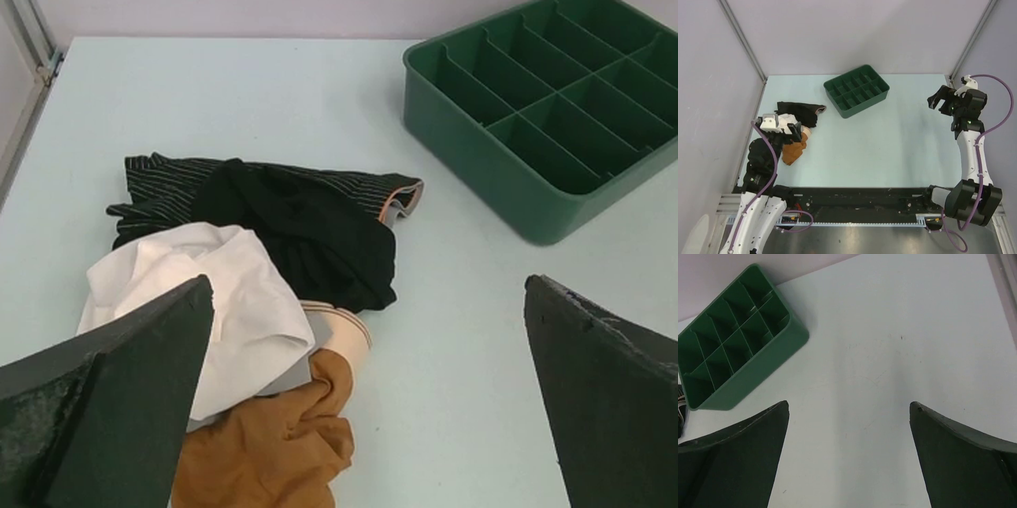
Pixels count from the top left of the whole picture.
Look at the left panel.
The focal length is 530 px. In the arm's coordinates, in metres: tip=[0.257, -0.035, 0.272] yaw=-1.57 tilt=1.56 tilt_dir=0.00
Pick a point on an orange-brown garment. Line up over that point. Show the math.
Orange-brown garment: pixel (265, 470)
Going straight down, the gripper lands at: (346, 491)
Offset right in the image ≈ -0.050 m
Offset up in the image ≈ 0.004 m
Image right, in the arm's axes = (cos(yaw), sin(yaw)) = (cos(-1.57), sin(-1.57)) = (0.001, -1.000)
Image up, in the arm's axes = (-sin(yaw), cos(yaw)) = (1.000, 0.001)
Move = offset right × image right + offset up × image up = -0.050 × (0.001, -1.000) + 0.004 × (1.000, 0.001) = (0.004, 0.050) m
Target = tip + move = (0.257, -0.035) + (0.004, 0.050) = (0.261, 0.015) m
Distance to move = √(0.004² + 0.050²) = 0.050 m
Lined up before the move (within 0.02 m)? 0.050 ≥ 0.02, so no
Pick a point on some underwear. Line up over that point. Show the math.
Underwear: pixel (254, 319)
Going straight down, the gripper lands at: (346, 491)
Offset right in the image ≈ -0.064 m
Offset up in the image ≈ 0.087 m
Image right, in the arm's axes = (cos(yaw), sin(yaw)) = (cos(-1.57), sin(-1.57)) = (0.001, -1.000)
Image up, in the arm's axes = (-sin(yaw), cos(yaw)) = (1.000, 0.001)
Move = offset right × image right + offset up × image up = -0.064 × (0.001, -1.000) + 0.087 × (1.000, 0.001) = (0.087, 0.064) m
Target = tip + move = (0.257, -0.035) + (0.087, 0.064) = (0.344, 0.029) m
Distance to move = √(0.087² + 0.064²) = 0.108 m
Lined up before the move (within 0.02 m)? 0.108 ≥ 0.02, so no
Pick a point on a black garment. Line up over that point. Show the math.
Black garment: pixel (314, 224)
Going straight down, the gripper lands at: (346, 491)
Offset right in the image ≈ -0.030 m
Offset up in the image ≈ 0.179 m
Image right, in the arm's axes = (cos(yaw), sin(yaw)) = (cos(-1.57), sin(-1.57)) = (0.001, -1.000)
Image up, in the arm's axes = (-sin(yaw), cos(yaw)) = (1.000, 0.001)
Move = offset right × image right + offset up × image up = -0.030 × (0.001, -1.000) + 0.179 × (1.000, 0.001) = (0.179, 0.030) m
Target = tip + move = (0.257, -0.035) + (0.179, 0.030) = (0.436, -0.005) m
Distance to move = √(0.179² + 0.030²) = 0.181 m
Lined up before the move (within 0.02 m)? 0.181 ≥ 0.02, so no
